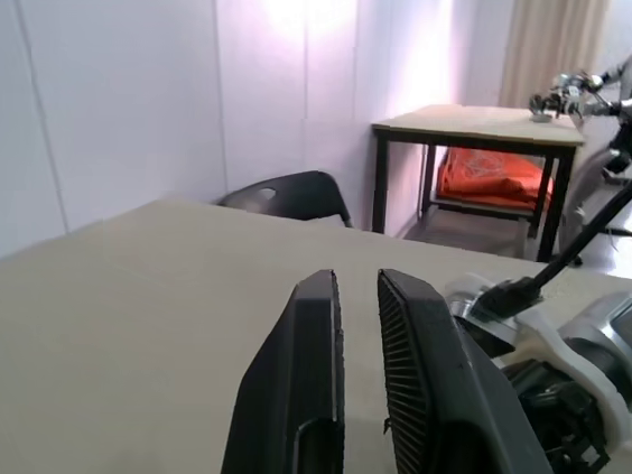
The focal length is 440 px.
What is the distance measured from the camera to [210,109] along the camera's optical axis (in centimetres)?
90.0

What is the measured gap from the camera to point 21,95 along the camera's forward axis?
59.3 cm

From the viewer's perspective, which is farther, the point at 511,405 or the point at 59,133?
the point at 59,133

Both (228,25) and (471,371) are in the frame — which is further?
(228,25)

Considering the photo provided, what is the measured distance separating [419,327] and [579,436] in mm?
207

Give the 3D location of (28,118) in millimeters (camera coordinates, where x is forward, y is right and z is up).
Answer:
(605, -400, 166)

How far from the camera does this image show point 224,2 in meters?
0.88

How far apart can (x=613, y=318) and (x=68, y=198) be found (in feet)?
2.33

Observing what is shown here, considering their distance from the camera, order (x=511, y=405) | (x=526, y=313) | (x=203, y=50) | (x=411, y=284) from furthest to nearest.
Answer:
(x=203, y=50) > (x=526, y=313) > (x=411, y=284) > (x=511, y=405)

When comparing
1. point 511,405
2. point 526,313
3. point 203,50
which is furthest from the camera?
point 203,50

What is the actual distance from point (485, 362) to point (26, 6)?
732 millimetres

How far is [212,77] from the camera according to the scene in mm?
888

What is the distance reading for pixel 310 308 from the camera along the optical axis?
0.08 metres

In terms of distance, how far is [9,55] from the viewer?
0.57 m

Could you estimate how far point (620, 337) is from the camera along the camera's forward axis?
250mm

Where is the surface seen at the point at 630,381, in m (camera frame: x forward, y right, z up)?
(0.241, 0.177, -0.082)

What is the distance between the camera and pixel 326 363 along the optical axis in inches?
2.57

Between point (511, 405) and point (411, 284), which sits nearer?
point (511, 405)

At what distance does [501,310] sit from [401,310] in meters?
0.19

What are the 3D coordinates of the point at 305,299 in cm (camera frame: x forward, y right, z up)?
(8.0, -0.2, -1.1)

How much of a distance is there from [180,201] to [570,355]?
69.9 centimetres

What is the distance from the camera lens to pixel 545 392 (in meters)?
0.22
